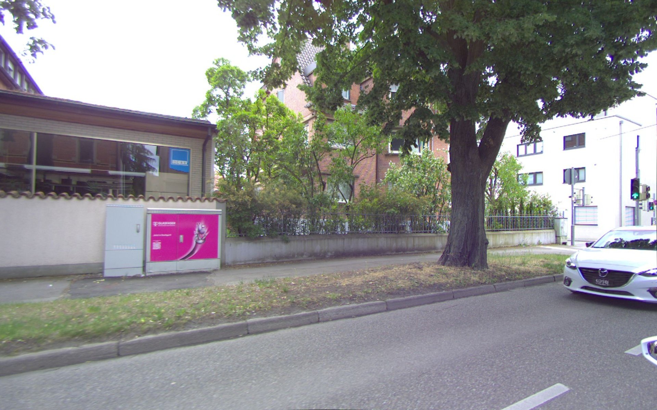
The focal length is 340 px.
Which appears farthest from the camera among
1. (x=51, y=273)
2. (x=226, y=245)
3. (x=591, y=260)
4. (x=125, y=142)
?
(x=125, y=142)

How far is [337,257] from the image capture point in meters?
10.7

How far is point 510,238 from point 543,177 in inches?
750

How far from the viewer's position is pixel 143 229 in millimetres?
7956

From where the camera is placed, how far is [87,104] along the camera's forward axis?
9.06 metres

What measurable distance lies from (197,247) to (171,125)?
4195mm

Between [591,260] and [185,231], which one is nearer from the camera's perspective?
[591,260]

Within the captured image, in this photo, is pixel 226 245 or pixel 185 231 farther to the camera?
pixel 226 245

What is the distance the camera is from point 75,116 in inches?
372

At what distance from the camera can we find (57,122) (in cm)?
921

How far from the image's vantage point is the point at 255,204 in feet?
32.2

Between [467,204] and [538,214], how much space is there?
43.1 ft

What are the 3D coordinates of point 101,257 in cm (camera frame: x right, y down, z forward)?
(-539, 112, 790)

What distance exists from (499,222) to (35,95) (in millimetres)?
18192

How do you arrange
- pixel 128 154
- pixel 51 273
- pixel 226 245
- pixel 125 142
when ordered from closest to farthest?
pixel 51 273 < pixel 226 245 < pixel 125 142 < pixel 128 154

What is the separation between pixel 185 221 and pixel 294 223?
365cm

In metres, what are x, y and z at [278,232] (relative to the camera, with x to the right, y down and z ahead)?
(-1.64, 0.76, 10.52)

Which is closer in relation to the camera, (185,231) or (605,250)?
(605,250)

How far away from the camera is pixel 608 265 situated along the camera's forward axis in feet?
21.1

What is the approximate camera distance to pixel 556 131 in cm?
3051

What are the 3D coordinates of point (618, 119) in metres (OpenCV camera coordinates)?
(23.47, -6.87, 27.48)

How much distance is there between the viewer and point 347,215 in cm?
1192

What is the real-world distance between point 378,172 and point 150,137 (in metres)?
12.6
